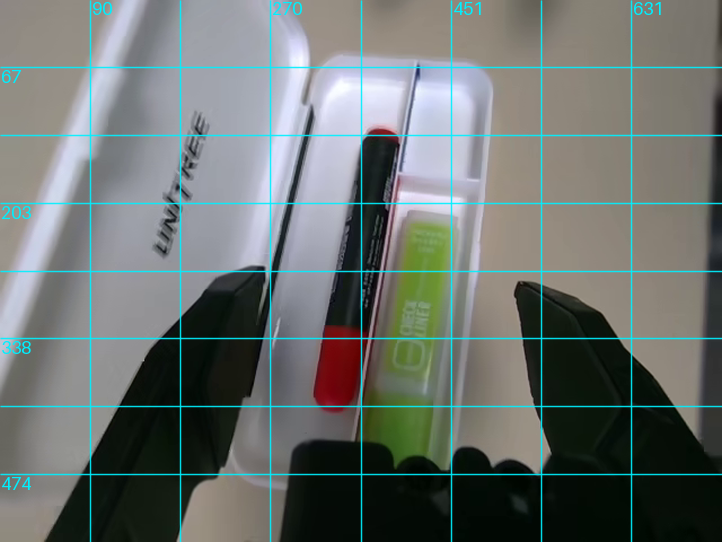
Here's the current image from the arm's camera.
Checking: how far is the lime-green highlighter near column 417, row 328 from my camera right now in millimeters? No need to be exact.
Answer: 179 mm
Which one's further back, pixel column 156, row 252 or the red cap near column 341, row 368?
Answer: the red cap near column 341, row 368
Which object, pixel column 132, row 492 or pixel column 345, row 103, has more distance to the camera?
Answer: pixel column 345, row 103
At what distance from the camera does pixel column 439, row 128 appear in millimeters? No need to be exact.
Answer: 216 mm
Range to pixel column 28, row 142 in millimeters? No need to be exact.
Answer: 245 mm
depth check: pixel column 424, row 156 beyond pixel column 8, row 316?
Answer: yes
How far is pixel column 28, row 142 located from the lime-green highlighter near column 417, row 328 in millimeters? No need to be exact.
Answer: 237 mm
